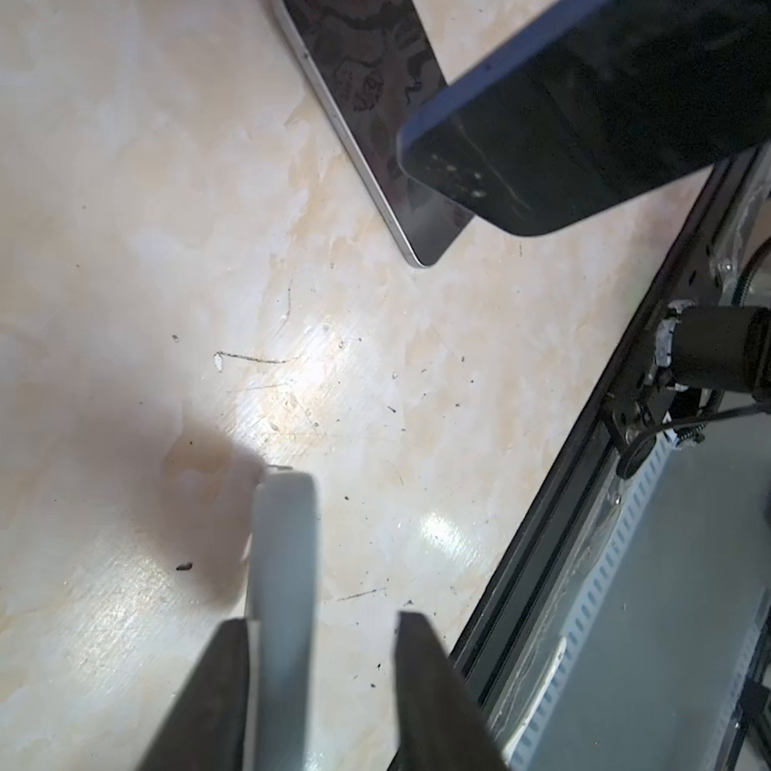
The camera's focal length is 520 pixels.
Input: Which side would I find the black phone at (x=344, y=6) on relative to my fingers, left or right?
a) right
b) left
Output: a) right
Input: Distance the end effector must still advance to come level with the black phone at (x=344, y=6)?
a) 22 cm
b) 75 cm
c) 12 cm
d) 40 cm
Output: a) 22 cm
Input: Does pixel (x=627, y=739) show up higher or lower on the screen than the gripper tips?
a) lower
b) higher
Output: a) lower
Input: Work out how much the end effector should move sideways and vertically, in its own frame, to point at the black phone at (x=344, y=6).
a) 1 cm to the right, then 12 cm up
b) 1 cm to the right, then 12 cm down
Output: a) 1 cm to the right, then 12 cm up
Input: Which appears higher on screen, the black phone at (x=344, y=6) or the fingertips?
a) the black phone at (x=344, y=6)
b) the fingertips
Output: a) the black phone at (x=344, y=6)
